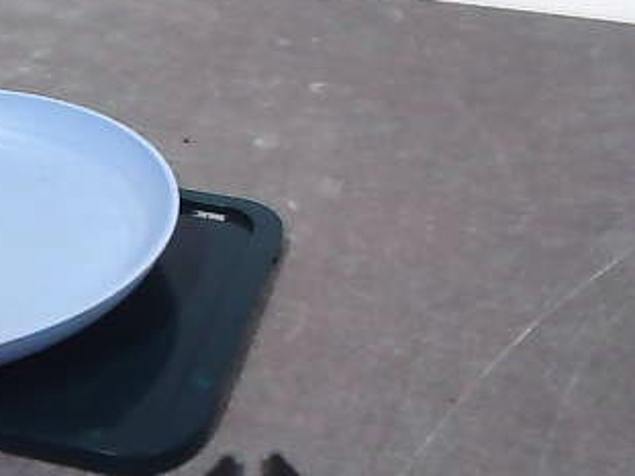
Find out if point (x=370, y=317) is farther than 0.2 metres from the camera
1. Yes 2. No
1. Yes
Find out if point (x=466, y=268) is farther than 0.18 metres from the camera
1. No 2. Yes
2. Yes
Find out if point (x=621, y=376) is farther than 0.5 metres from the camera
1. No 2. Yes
1. No
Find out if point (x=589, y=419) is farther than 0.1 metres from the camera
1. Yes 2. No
1. Yes
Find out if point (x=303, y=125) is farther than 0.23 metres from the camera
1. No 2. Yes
2. Yes
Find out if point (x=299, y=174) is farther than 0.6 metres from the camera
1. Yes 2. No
2. No
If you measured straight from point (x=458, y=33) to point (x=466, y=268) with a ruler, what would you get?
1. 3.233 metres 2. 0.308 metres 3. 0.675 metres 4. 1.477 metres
2. 0.308 metres
